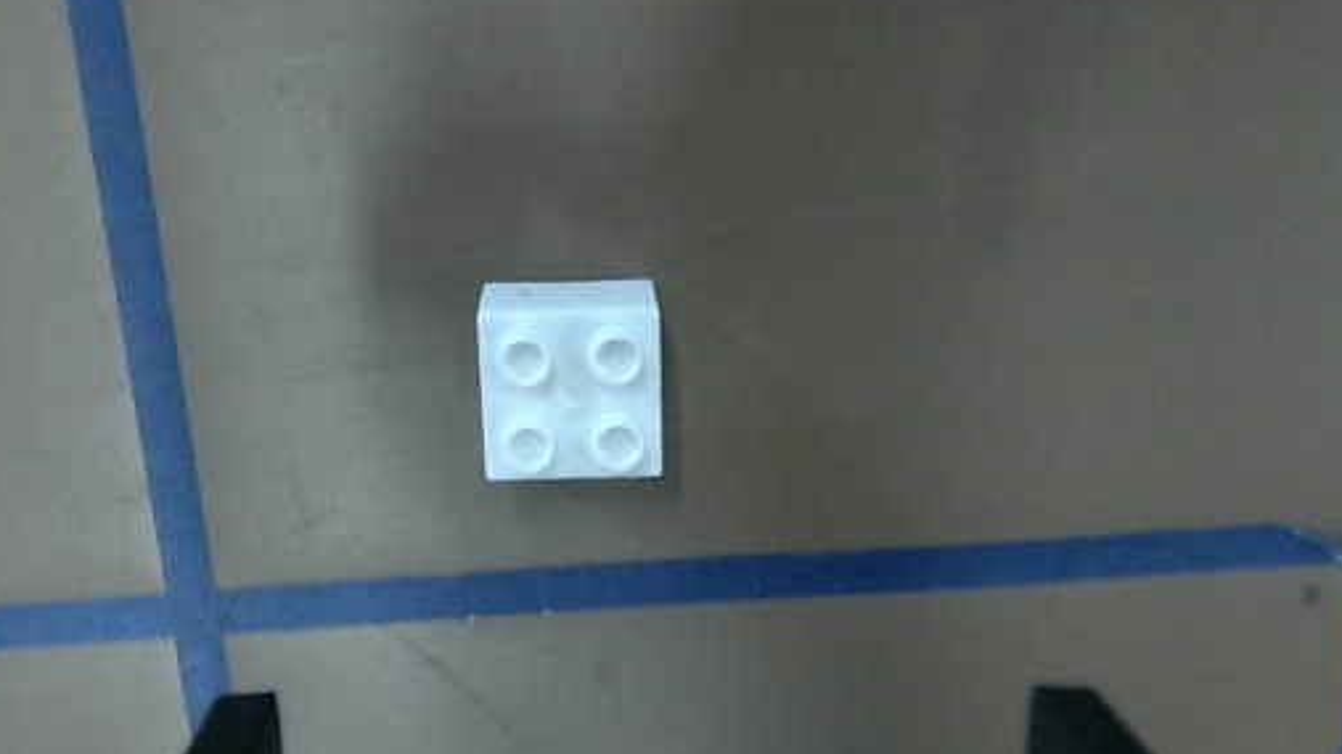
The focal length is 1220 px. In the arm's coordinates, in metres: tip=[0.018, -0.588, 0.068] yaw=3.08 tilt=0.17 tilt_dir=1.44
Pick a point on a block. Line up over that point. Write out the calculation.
Block: at (567, 350)
Where the gripper would land: (637, 490)
Offset right in the image: about -0.012 m
Offset up in the image: about 0.026 m
Image right, in the arm's axes = (cos(yaw), sin(yaw)) = (cos(3.08), sin(3.08)) = (-0.998, 0.062)
Image up, in the arm's axes = (-sin(yaw), cos(yaw)) = (-0.062, -0.998)
Move = offset right * image right + offset up * image up = -0.012 * (-0.998, 0.062) + 0.026 * (-0.062, -0.998) = (0.010, -0.027) m
Goal = tip + move = (0.018, -0.588) + (0.010, -0.027) = (0.028, -0.615) m
Length of the move = sqrt(0.010^2 + (-0.027)^2) = 0.029 m
Lined up before the move (within 0.02 m)? 0.029 >= 0.02, so no
